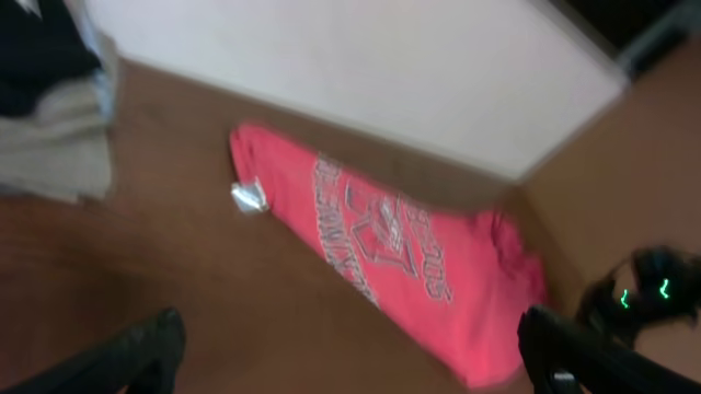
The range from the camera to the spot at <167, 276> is 34.7 centimetres.
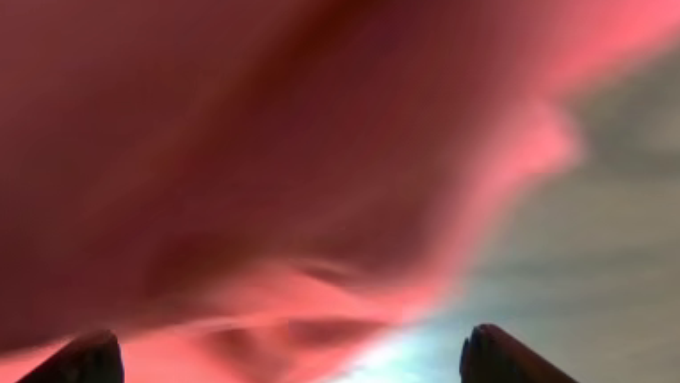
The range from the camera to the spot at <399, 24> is 13.9 centimetres.
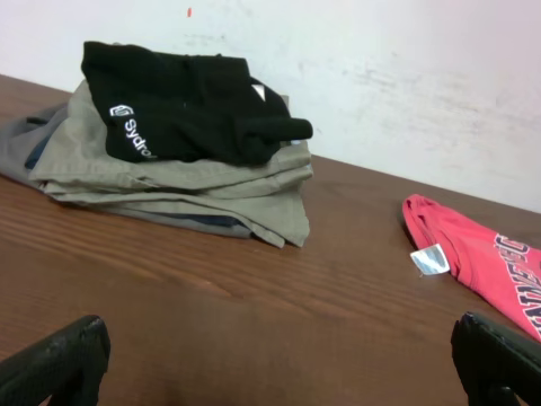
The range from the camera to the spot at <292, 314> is 32.2 centimetres.
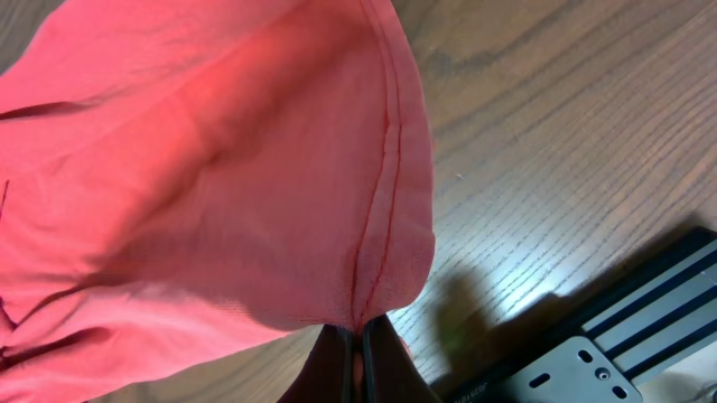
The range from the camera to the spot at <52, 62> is 26.4 centimetres.
